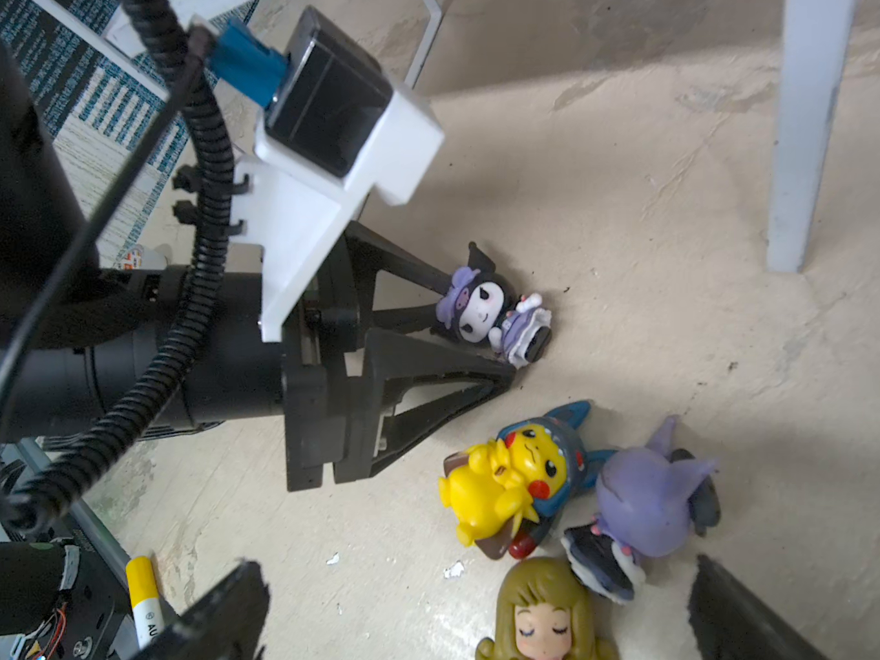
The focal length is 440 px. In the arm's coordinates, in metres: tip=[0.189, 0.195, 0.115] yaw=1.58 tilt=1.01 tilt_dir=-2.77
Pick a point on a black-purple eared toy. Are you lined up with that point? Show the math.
Black-purple eared toy: at (486, 308)
Going straight down, the gripper lands at: (580, 582)
Error right in the image ≈ -0.036 m
Error up in the image ≈ 0.114 m
Image right, in the arm's axes = (cos(yaw), sin(yaw)) = (cos(1.58), sin(1.58)) = (-0.009, 1.000)
Image up, in the arm's axes = (-sin(yaw), cos(yaw)) = (-1.000, -0.009)
Move = error right × image right + error up × image up = -0.036 × (-0.009, 1.000) + 0.114 × (-1.000, -0.009) = (-0.114, -0.037) m
Goal = tip + move = (0.189, 0.195) + (-0.114, -0.037) = (0.075, 0.158) m
Distance to move = √((-0.114)² + (-0.037)²) = 0.120 m
Lined up (within 0.02 m)? 0.120 ≥ 0.02, so no
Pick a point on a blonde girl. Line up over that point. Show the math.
Blonde girl: at (548, 640)
Going straight down, the gripper lands at: (580, 582)
Error right in the image ≈ -0.012 m
Error up in the image ≈ -0.017 m
Image right, in the arm's axes = (cos(yaw), sin(yaw)) = (cos(1.58), sin(1.58)) = (-0.009, 1.000)
Image up, in the arm's axes = (-sin(yaw), cos(yaw)) = (-1.000, -0.009)
Move = error right × image right + error up × image up = -0.012 × (-0.009, 1.000) + (-0.017) × (-1.000, -0.009) = (0.017, -0.012) m
Goal = tip + move = (0.189, 0.195) + (0.017, -0.012) = (0.206, 0.183) m
Distance to move = √(0.017² + (-0.012)²) = 0.021 m
Already lined up (within 0.02 m)? 0.021 ≥ 0.02, so no
